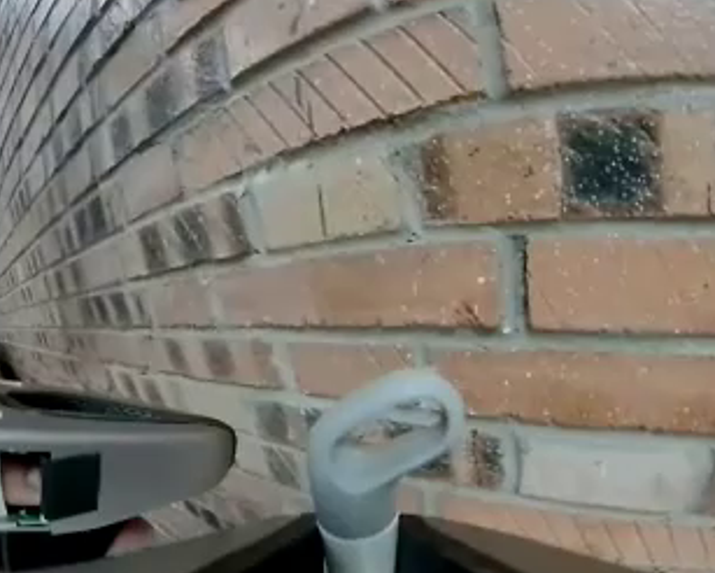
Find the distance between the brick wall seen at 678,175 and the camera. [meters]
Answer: 0.123 meters
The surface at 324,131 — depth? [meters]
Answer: 0.208 meters
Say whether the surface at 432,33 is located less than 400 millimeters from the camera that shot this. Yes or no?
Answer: yes
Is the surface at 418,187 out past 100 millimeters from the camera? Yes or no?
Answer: yes
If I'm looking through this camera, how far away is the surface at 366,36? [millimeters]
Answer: 181 millimeters
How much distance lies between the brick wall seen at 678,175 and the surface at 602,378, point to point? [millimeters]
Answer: 108 millimeters
